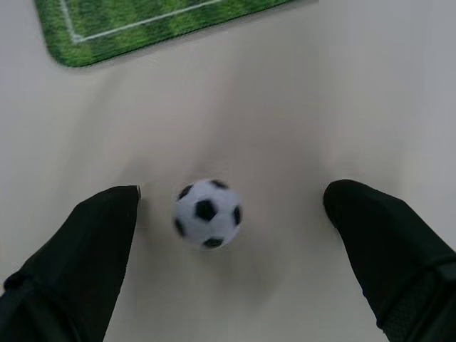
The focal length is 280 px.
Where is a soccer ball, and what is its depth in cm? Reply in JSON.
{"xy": [208, 219], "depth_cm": 8.5}
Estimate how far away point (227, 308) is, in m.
0.093
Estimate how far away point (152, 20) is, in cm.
12.0
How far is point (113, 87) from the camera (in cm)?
11.7
